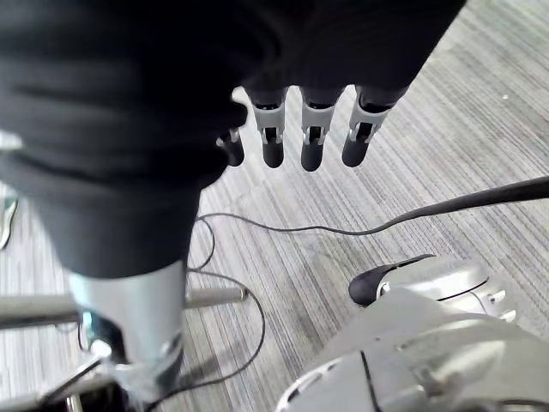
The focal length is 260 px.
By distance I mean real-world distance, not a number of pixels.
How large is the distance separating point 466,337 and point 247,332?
1.934 feet

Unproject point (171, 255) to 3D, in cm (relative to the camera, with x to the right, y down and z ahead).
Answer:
(-3.9, 1.6, 10.6)

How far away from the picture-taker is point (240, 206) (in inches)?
29.81

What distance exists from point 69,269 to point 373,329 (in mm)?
202

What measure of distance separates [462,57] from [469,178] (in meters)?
0.346

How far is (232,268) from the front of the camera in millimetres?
708

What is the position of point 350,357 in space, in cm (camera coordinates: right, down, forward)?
(4.1, 7.0, 12.9)

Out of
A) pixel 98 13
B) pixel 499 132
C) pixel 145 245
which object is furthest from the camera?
pixel 499 132

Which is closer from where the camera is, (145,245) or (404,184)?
(145,245)

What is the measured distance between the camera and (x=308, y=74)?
0.074 meters

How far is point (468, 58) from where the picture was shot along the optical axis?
0.665 metres

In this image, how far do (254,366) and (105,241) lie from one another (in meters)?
0.635

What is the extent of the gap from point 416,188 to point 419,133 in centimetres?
14.7

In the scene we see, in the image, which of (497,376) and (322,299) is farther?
(322,299)

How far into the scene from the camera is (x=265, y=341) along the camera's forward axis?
24.56 inches

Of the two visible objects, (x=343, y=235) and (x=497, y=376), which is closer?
(x=497, y=376)

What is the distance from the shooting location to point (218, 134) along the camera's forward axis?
0.067 m

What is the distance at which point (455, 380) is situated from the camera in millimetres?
104

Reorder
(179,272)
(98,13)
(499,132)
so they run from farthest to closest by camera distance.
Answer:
(499,132)
(179,272)
(98,13)

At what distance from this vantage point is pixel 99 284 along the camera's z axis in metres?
0.102

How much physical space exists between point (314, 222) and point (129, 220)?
23.83 inches

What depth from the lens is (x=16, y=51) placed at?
0.041m

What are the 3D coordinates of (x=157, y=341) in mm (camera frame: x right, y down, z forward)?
(-58, 66, 136)
